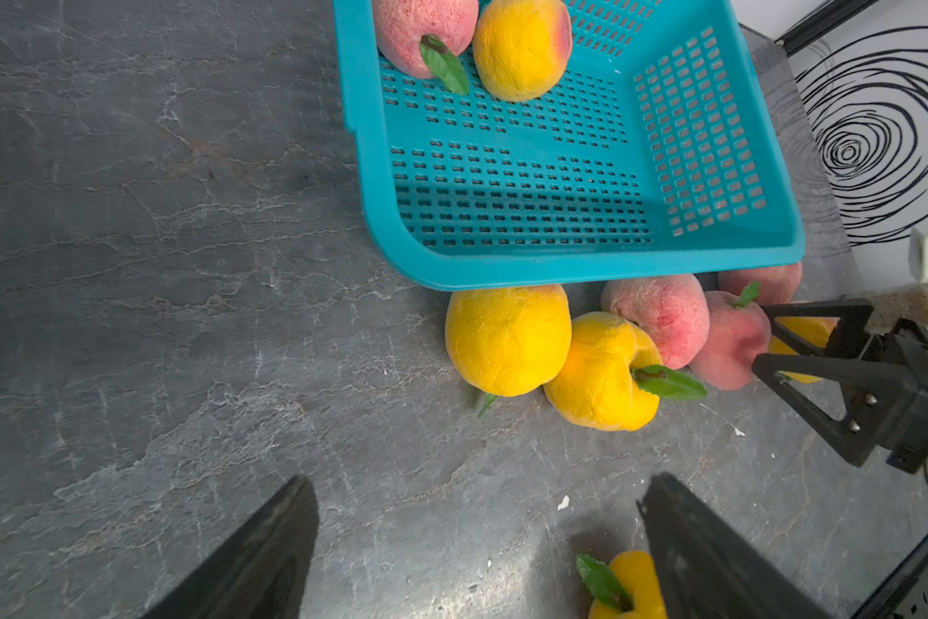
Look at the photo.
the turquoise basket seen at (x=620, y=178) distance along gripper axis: 0.323m
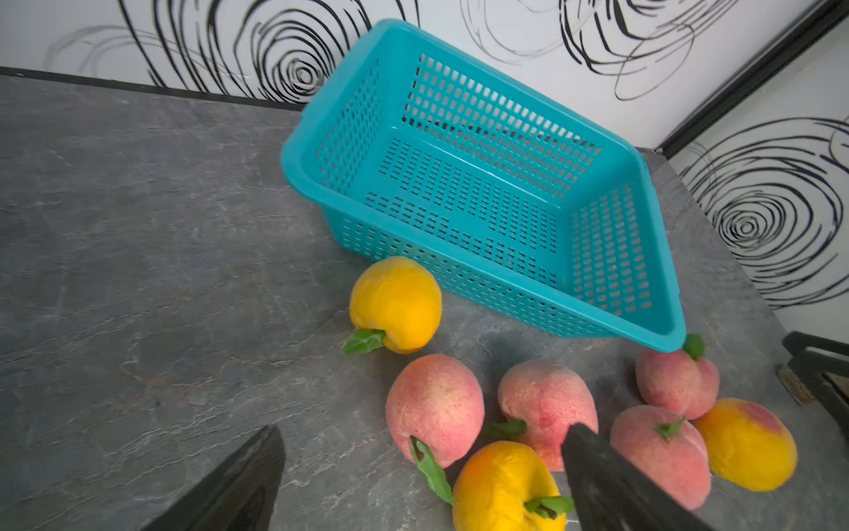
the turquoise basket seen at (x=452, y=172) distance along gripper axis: 0.350m
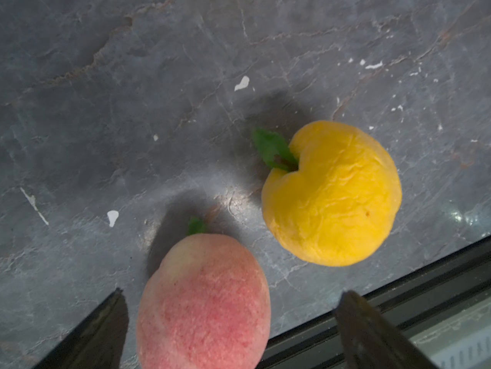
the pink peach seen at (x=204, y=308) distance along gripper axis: 0.017m
